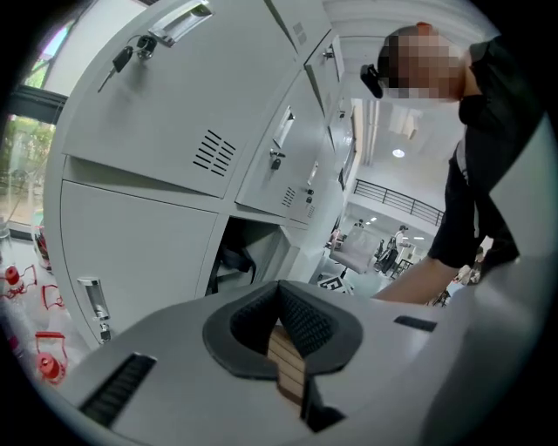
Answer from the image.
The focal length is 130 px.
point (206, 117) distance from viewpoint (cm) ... 15.6
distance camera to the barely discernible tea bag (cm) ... Not visible
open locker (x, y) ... (248, 261)
